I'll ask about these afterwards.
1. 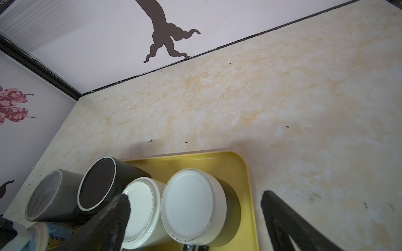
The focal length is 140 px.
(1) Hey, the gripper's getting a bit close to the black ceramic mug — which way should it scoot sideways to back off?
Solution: Right
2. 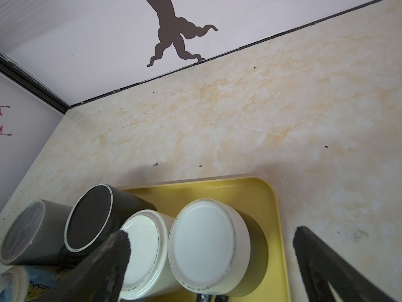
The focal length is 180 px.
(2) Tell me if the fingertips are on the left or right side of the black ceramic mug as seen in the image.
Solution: Right
